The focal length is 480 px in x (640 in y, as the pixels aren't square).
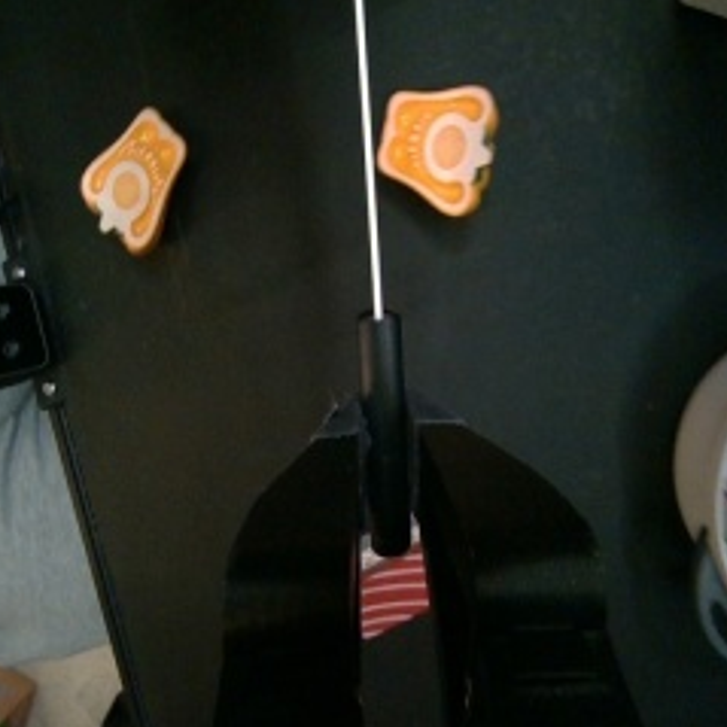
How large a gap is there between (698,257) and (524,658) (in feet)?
0.821

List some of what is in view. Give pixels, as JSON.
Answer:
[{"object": "blade", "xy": [369, 156]}]

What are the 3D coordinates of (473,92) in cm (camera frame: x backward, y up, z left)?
(-23.8, 10.2, -5.5)

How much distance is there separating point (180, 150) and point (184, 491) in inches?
6.14

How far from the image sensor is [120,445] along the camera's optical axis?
30.6 centimetres

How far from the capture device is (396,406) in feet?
0.404

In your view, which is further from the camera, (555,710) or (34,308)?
(34,308)

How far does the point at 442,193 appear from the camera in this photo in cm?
24.5

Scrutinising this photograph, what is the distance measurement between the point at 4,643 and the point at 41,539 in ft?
0.393

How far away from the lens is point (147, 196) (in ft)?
0.881

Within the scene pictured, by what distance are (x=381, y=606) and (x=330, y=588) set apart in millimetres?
204

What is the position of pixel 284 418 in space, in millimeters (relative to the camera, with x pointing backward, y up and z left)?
(-290, -25, 48)

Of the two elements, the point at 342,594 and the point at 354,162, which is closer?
the point at 342,594

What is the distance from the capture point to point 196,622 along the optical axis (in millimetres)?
310

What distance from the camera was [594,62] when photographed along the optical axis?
0.252 m

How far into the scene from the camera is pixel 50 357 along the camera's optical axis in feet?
0.994

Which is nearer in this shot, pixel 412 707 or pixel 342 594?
pixel 342 594

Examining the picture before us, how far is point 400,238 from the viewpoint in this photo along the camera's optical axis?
10.73 inches
